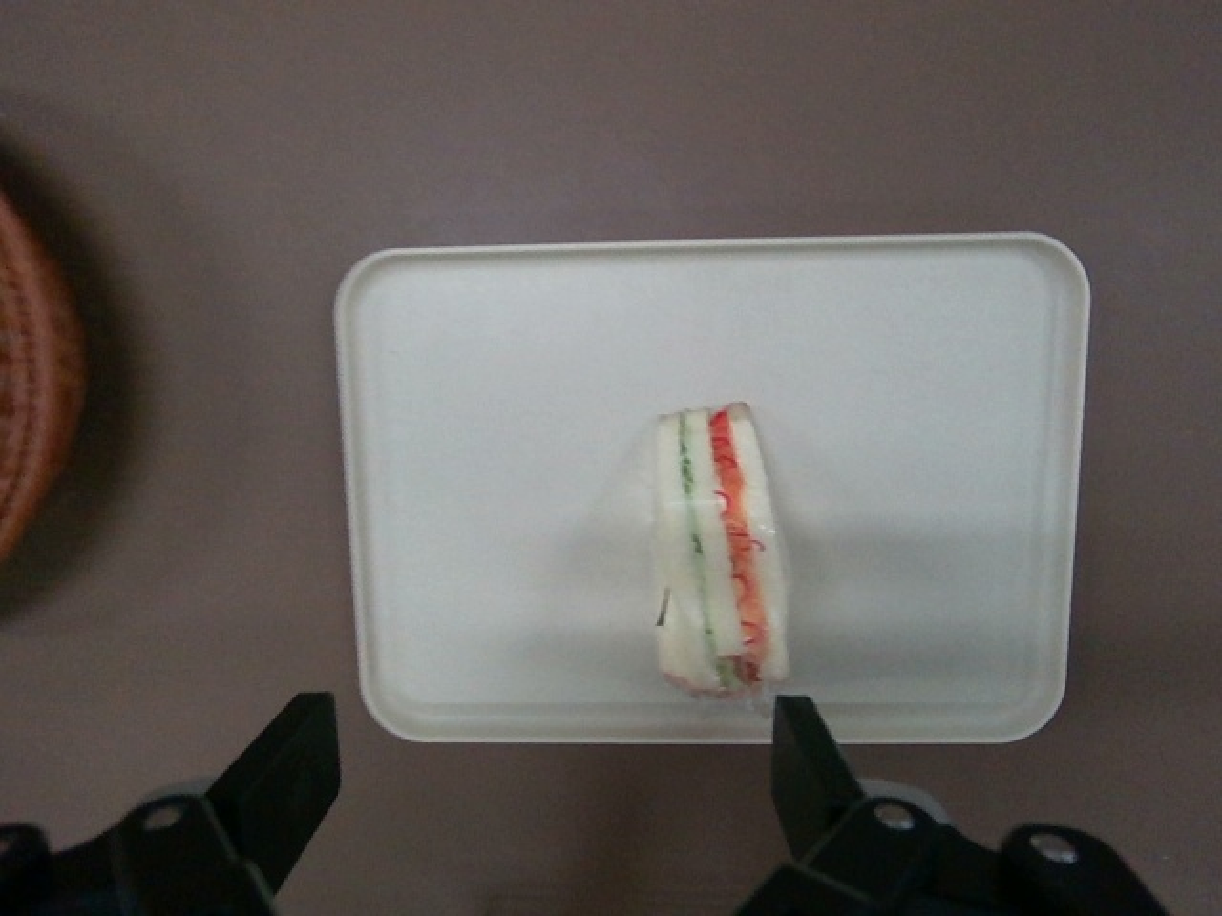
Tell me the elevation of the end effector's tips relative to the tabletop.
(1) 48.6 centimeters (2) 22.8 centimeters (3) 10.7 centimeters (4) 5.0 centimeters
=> (2)
